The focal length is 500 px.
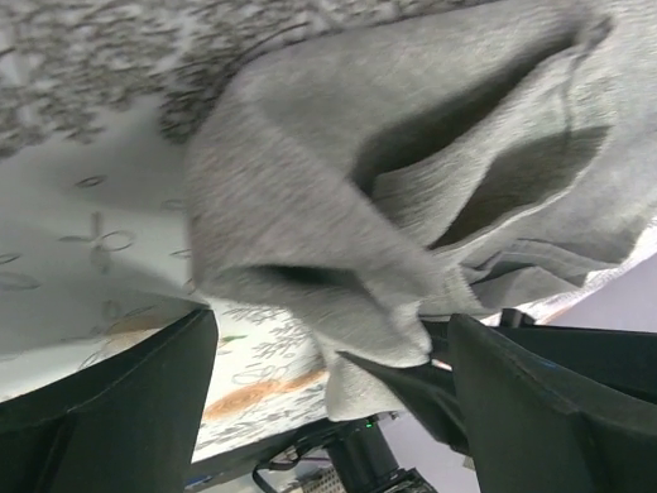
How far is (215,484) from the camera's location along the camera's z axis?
0.463m

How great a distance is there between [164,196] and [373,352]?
84mm

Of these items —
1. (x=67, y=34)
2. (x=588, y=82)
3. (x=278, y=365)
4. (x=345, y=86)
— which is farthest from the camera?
(x=278, y=365)

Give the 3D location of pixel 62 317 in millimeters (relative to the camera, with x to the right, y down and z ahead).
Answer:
(-63, 17, 117)

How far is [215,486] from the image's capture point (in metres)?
0.472

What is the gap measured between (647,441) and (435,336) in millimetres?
136

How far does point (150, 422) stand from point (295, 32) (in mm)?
79

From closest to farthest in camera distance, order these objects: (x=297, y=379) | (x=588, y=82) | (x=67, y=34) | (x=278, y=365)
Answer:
(x=67, y=34), (x=588, y=82), (x=278, y=365), (x=297, y=379)

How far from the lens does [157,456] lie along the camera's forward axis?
103 millimetres

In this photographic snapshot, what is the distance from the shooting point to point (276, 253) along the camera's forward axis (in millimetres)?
87

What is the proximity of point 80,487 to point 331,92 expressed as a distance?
7.4 cm

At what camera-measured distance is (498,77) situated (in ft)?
0.325

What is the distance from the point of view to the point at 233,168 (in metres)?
0.083

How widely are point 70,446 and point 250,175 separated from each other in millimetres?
49

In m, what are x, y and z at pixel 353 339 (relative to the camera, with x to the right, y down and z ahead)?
(0.007, 0.026, 0.138)

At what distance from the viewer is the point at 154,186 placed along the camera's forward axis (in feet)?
0.311

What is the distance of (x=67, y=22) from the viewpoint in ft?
0.207

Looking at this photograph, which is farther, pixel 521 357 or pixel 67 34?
pixel 521 357

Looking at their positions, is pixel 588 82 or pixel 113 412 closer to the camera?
pixel 113 412

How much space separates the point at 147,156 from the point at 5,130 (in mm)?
22

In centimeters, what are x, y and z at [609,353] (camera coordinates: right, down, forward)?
(10.0, 3.8, 17.3)

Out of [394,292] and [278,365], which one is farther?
[278,365]

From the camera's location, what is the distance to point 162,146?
8.7 cm
